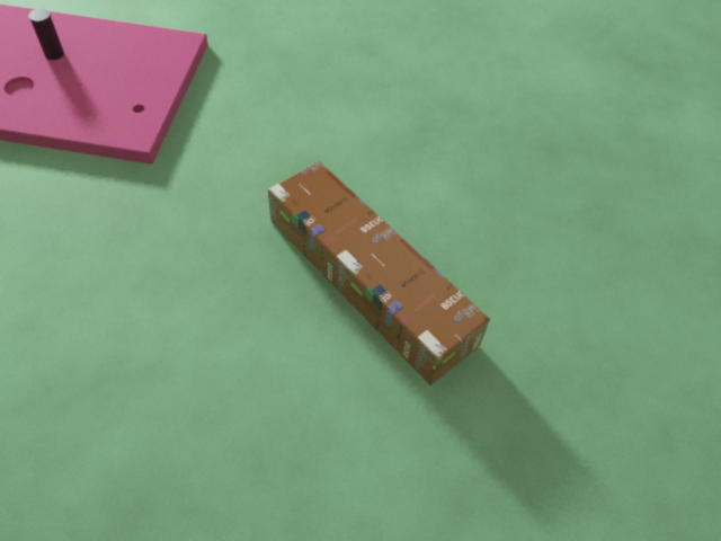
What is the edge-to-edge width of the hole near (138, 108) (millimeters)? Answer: ~7 millimetres
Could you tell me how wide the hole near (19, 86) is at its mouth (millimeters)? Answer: ~17 millimetres
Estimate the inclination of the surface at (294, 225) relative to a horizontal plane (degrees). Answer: ~89 degrees
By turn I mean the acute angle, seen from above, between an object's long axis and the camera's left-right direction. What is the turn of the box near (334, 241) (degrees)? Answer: ~50 degrees
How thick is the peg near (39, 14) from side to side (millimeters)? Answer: ~12 millimetres
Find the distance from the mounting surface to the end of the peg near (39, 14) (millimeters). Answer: ~28 millimetres
